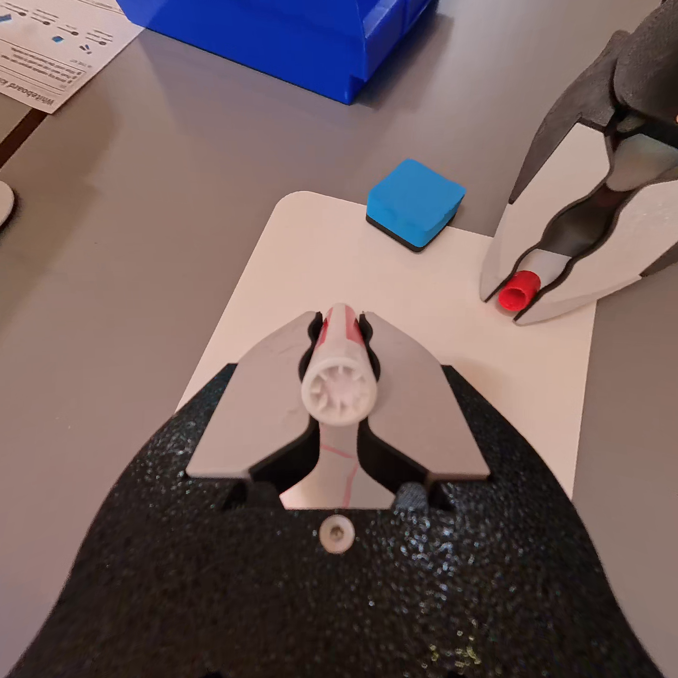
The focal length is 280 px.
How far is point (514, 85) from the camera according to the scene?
24.4 cm

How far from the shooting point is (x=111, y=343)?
195mm

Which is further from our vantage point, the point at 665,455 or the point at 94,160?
the point at 94,160

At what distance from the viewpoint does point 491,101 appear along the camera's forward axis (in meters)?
0.240

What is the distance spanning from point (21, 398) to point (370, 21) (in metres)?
0.348

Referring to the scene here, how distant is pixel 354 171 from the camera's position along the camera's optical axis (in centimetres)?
22.6

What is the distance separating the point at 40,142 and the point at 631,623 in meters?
0.527

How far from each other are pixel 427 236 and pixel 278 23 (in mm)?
201

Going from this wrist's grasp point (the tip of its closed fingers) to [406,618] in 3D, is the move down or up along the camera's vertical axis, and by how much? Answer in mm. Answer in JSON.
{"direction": "down", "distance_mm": 50}

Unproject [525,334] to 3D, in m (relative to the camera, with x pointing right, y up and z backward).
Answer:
(0.119, 0.003, -0.181)

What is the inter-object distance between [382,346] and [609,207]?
22.6cm

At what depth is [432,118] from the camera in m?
0.238

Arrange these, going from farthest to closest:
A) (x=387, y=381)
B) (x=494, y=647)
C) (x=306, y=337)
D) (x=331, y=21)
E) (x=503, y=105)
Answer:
1. (x=503, y=105)
2. (x=331, y=21)
3. (x=306, y=337)
4. (x=387, y=381)
5. (x=494, y=647)

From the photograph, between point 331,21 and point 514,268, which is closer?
point 514,268

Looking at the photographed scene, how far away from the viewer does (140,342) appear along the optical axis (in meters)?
0.194

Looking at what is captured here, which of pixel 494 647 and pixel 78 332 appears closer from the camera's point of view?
pixel 494 647

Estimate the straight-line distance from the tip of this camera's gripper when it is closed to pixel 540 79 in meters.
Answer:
0.291

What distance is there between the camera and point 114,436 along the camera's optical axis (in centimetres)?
17.7

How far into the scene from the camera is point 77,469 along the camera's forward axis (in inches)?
6.81

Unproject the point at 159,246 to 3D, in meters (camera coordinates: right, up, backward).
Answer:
(-0.136, 0.070, -0.216)

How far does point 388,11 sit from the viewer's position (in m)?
0.199

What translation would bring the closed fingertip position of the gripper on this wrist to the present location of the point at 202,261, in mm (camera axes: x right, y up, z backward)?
(-100, 47, -67)

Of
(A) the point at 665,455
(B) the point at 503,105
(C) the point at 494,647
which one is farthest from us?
(B) the point at 503,105

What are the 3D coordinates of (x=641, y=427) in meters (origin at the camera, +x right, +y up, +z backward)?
(0.173, -0.051, -0.163)

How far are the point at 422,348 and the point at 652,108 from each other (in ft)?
0.473

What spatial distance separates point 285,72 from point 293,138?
0.066 metres

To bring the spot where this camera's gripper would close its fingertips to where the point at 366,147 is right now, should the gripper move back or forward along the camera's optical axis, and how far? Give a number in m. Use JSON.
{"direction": "forward", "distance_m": 0.089}
